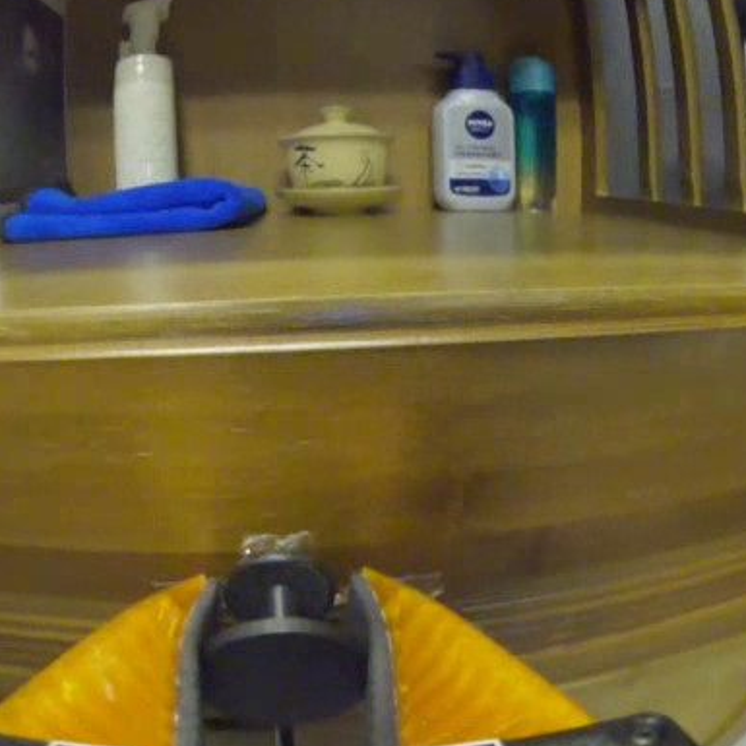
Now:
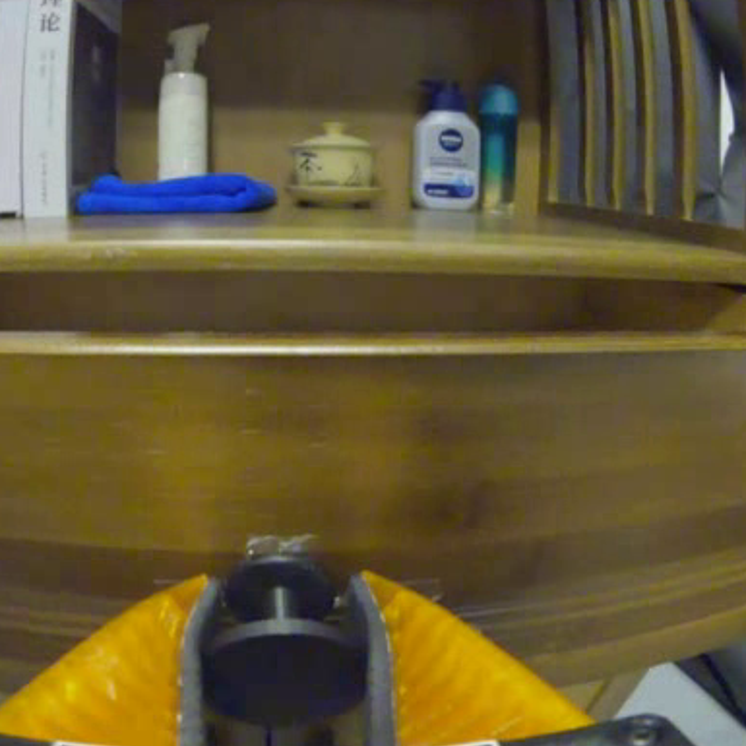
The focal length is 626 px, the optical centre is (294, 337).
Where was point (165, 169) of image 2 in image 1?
[125, 176]
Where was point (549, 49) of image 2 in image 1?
[587, 15]
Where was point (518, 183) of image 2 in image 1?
[559, 174]
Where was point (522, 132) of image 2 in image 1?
[561, 113]
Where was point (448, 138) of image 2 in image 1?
[476, 122]
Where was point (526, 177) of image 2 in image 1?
[568, 167]
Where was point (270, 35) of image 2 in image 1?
[249, 8]
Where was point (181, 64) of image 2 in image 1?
[139, 45]
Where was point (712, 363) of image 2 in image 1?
moved
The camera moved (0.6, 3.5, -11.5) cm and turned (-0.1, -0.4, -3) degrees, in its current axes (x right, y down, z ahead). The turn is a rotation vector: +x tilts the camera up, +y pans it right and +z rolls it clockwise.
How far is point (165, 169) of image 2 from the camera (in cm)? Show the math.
In image 1: (125, 176)
Lens distortion: too large to triangulate
Estimated depth ≈ 53.1 cm
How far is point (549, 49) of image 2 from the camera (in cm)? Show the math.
In image 1: (587, 15)
Lens distortion: too large to triangulate
Estimated depth ≈ 51.2 cm
